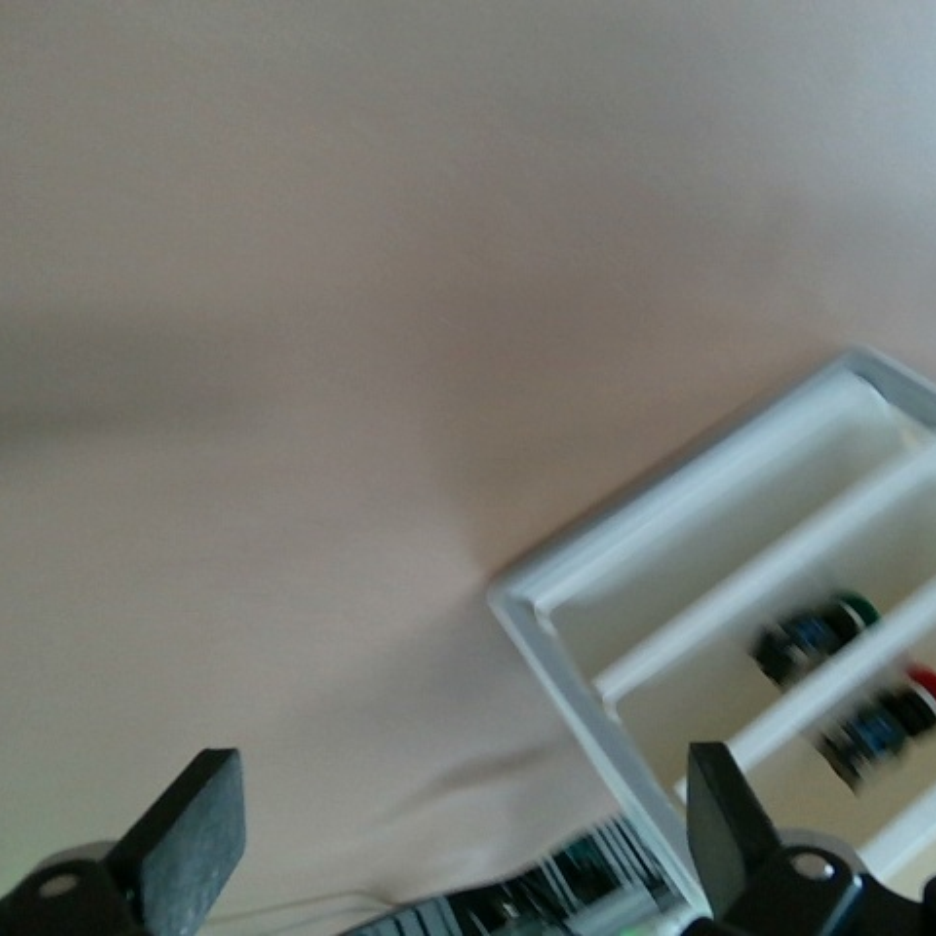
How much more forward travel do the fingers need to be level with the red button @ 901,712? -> ~25cm
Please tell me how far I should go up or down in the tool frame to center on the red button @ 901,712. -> 9cm down
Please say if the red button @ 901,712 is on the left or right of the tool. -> right
